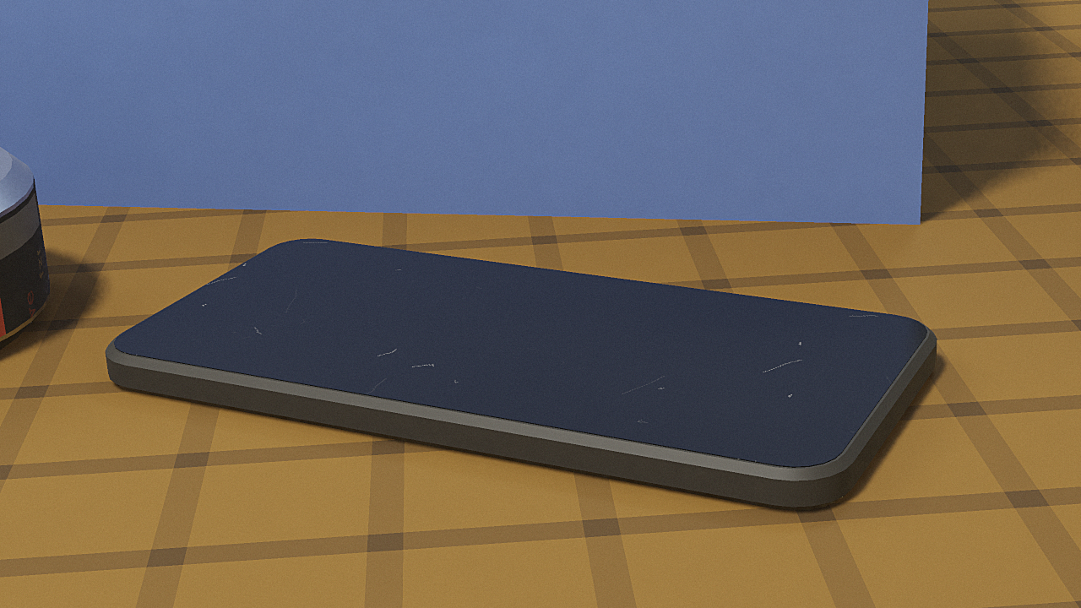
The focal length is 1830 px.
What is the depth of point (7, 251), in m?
0.39
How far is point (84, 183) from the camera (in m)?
0.49
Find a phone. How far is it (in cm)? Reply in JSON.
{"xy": [543, 367], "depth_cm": 35.5}
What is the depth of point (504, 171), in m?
0.46
